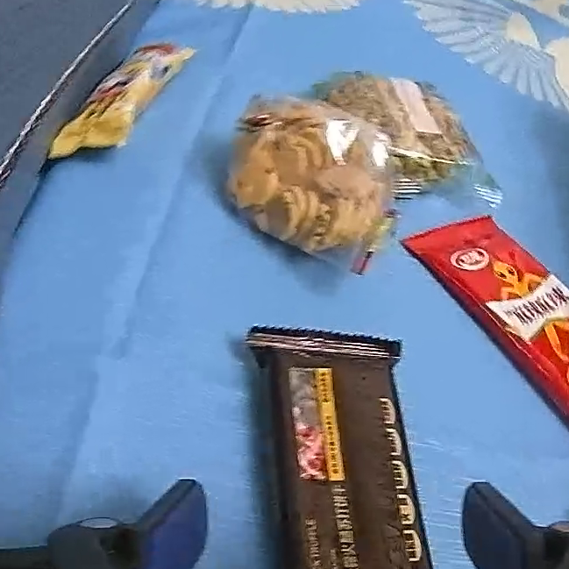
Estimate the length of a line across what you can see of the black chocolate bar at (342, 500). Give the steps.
Physical size ≈ 4.3 cm
Edge pixels: (279, 509), (414, 491)
Size in pixels = √((414 - 279)² + (509 - 491)²) = 136 px
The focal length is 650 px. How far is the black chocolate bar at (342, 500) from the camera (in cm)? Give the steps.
Depth = focal length · physical size / size in pixels = 650 · 4.3 / 136 = 20.6 cm
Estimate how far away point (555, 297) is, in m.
0.306
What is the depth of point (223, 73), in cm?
36.5
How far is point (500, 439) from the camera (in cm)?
25.0
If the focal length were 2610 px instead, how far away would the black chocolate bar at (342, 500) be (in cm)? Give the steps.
Depth = focal length · physical size / size in pixels = 2610 · 4.3 / 136 = 82.5 cm
